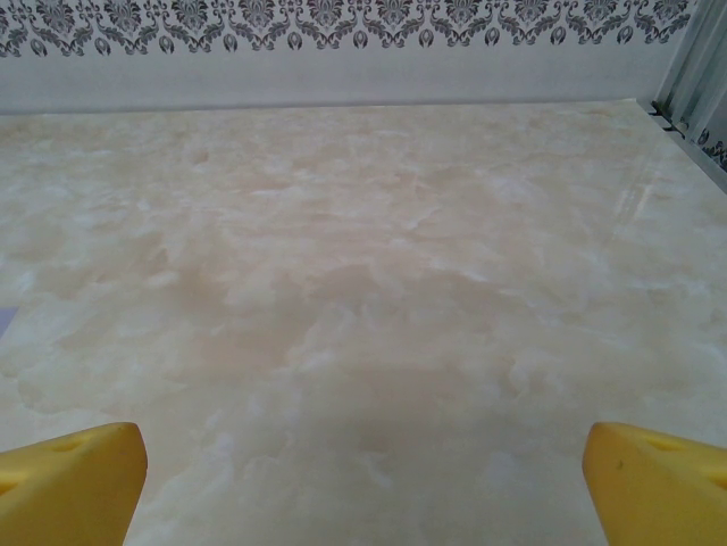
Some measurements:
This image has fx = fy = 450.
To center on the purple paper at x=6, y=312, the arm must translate left.
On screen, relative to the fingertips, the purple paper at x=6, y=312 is higher.
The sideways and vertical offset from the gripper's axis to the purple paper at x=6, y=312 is 19.2 cm left and 4.8 cm down.
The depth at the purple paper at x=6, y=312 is 23.8 cm.
